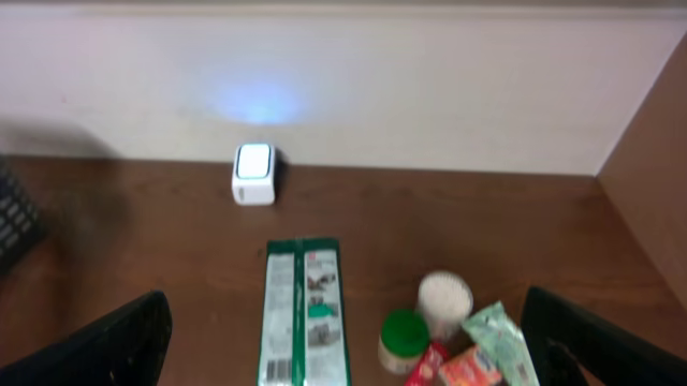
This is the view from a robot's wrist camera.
The camera depth at the white-lidded jar @ column 444, row 295 is 529 millimetres.
The true width of the smooth green plastic cap @ column 404, row 328 is 65 millimetres.
The physical width of the white-lidded jar @ column 444, row 295 comes out to 84 millimetres.
The depth of the barcode @ column 277, row 366 is 518 millimetres.
